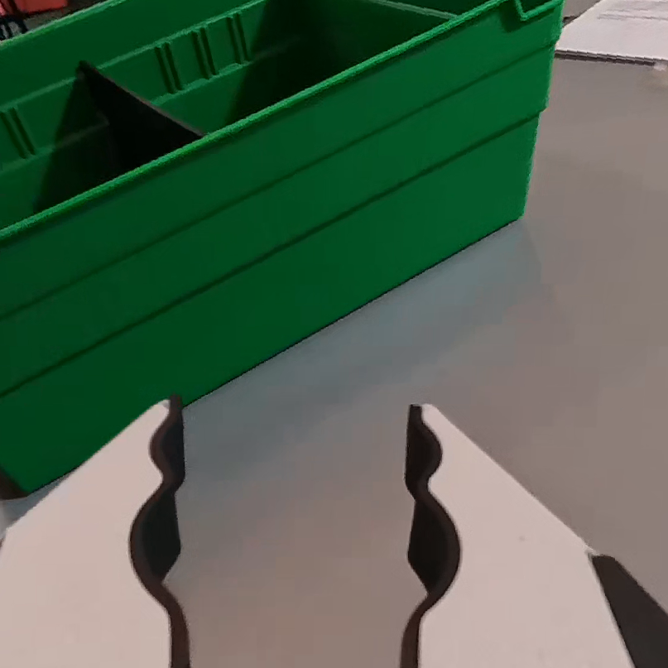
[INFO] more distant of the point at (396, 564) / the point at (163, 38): point at (163, 38)
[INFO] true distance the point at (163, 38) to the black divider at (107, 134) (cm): 6.0
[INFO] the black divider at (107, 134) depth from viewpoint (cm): 40.0
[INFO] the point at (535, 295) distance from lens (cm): 29.9
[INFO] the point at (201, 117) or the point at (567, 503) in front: point at (567, 503)
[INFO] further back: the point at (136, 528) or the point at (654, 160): point at (654, 160)
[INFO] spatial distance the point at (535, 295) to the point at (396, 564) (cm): 14.5
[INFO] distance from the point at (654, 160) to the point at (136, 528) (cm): 35.1
